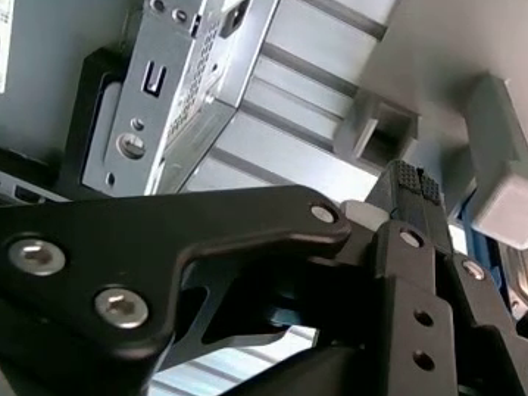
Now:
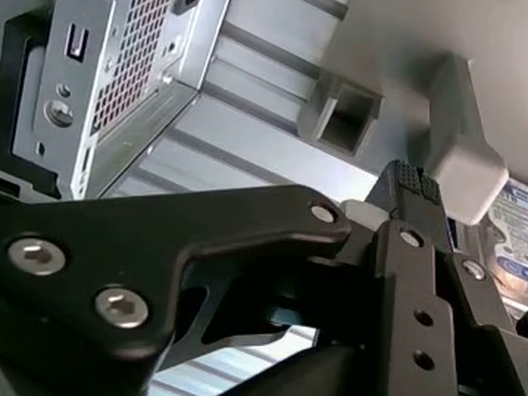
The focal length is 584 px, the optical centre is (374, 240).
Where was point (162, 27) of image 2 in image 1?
[211, 50]
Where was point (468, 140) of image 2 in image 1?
[521, 167]
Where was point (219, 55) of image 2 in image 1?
[258, 73]
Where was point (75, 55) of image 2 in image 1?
[152, 90]
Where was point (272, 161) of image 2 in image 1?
[307, 177]
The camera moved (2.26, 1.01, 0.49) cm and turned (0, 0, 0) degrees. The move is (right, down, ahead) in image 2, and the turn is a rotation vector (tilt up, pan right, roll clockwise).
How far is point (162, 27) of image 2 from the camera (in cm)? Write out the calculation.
In image 1: (211, 50)
Lens distortion: small
Without the rotation = (211, 50) rotated by (0, 0, 0) degrees = (211, 50)
Shift in x = 211 − 162 = 49 px
Pixels from centre = 211 − 374 = -163 px
Depth = (focal length × move right − pixels from centre × move ahead) ÷ shift = (584 × 2.26 − (-163) × 0.49) ÷ 49 = (1319.84 − (-79.87)) ÷ 49 = 1399.71 ÷ 49 = 28.6 cm
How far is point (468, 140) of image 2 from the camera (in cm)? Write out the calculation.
In image 1: (521, 167)
Lens distortion: small
Without the rotation = (521, 167) rotated by (0, 0, 0) degrees = (521, 167)
Shift in x = 521 − 468 = 53 px
Pixels from centre = 521 − 374 = 147 px
Depth = (focal length × move right − pixels from centre × move ahead) ÷ shift = (584 × 2.26 − 147 × 0.49) ÷ 53 = (1319.84 − 72.03) ÷ 53 = 1247.81 ÷ 53 = 23.5 cm
